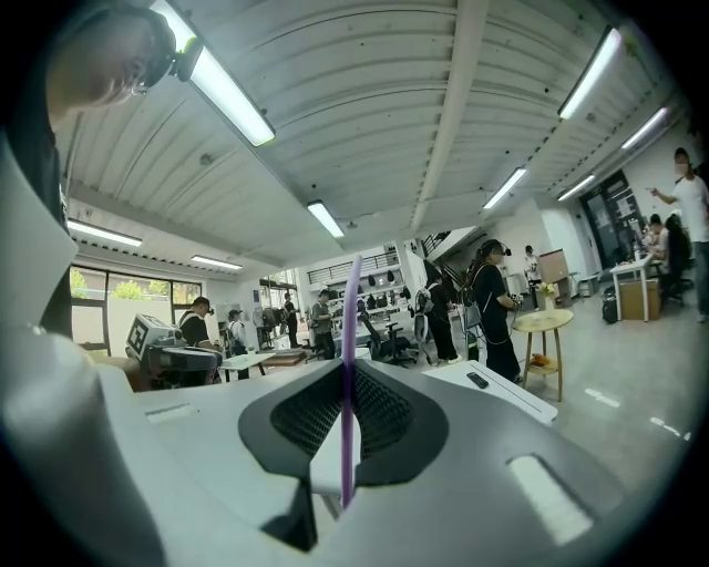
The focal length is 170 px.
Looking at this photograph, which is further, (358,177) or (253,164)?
(358,177)

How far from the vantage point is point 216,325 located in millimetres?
3844

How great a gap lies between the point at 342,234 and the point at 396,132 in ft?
6.21

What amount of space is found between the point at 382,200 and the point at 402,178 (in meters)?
0.59

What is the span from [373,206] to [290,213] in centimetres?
146.9

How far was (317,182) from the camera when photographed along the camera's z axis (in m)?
2.04

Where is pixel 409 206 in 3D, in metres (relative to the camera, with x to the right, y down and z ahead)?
(1.149, -1.489, 3.132)

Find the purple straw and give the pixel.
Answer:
[350,356]

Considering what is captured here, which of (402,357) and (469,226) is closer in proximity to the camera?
(402,357)

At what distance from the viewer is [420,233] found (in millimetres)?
4149

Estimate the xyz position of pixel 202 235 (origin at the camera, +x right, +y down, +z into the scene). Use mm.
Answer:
(-2723, -818, 2397)

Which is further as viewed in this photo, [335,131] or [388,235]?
[388,235]

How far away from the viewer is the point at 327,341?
12.769 feet

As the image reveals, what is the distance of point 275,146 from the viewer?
4.410 feet

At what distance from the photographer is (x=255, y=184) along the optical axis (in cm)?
177.7

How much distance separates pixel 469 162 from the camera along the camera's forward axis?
6.247 ft

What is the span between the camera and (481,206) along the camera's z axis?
11.048ft

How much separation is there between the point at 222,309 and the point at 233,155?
14.494 feet
